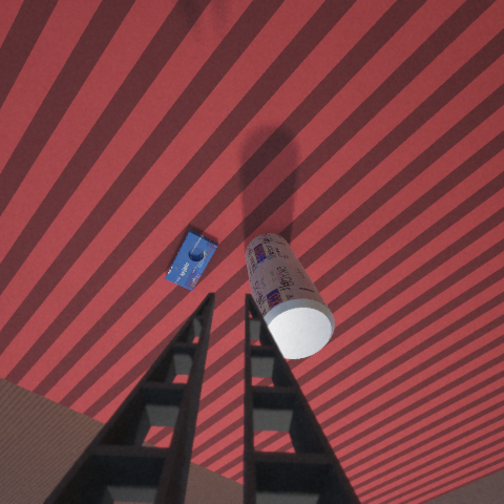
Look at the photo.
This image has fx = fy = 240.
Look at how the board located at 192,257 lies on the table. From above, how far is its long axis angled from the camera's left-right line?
59°
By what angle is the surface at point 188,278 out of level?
0°
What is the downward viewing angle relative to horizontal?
65°
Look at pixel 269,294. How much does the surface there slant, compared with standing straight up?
0°
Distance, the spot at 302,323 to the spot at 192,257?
6 in
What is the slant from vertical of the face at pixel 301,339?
90°
